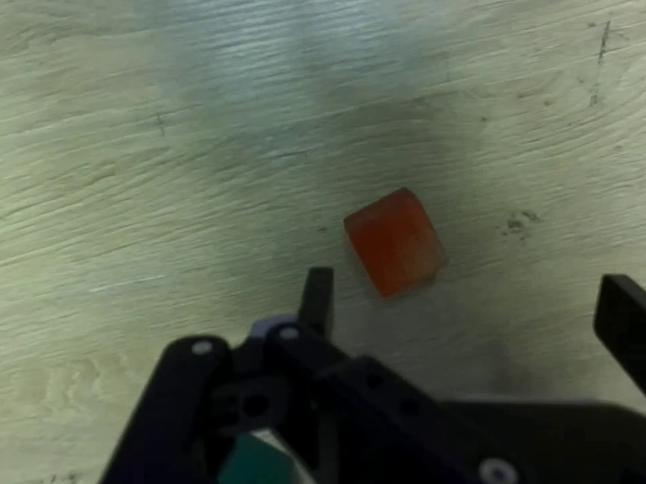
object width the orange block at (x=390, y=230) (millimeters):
42
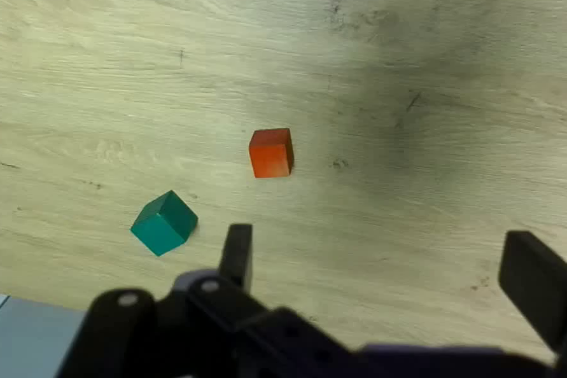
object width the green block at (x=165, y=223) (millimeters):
70
